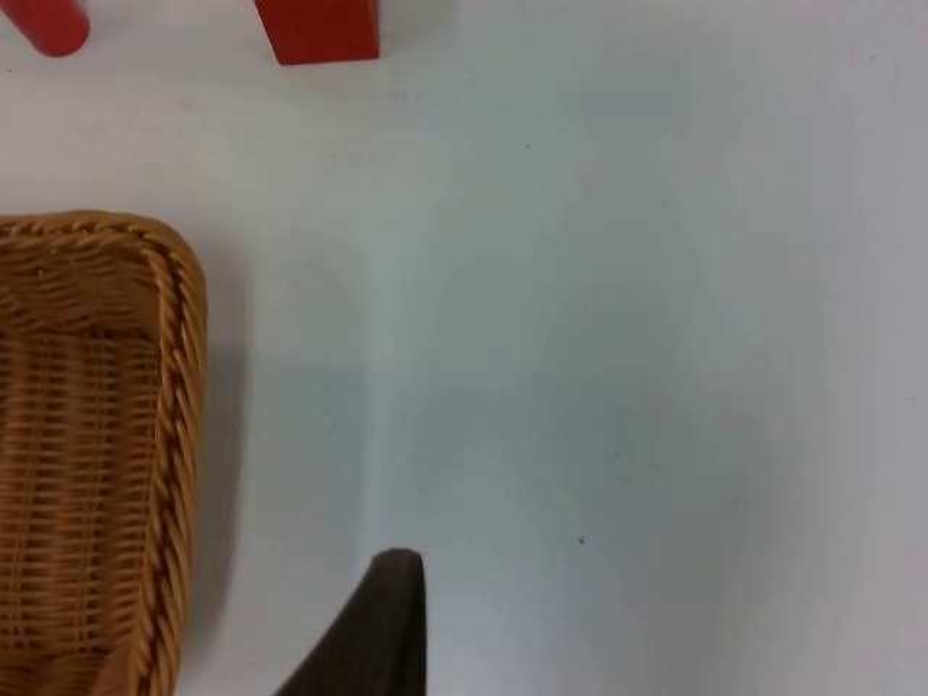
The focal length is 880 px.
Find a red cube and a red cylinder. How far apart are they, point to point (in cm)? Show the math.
Red cube: at (308, 29), depth ~ 39.4 cm
Red cylinder: at (55, 28), depth ~ 40.8 cm
Offset across the image ~ 11.8 cm
Depth offset = 40.8 - 39.4 = 1.4 cm
Straight-line distance = sqrt(offset across the image**2 + depth offset**2) = sqrt(11.8**2 + 1.4**2) = 11.9 cm
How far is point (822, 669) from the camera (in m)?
0.337
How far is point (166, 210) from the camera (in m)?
0.403
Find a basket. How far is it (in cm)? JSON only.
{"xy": [102, 290], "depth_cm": 35.2}
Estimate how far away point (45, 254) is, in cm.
33.2
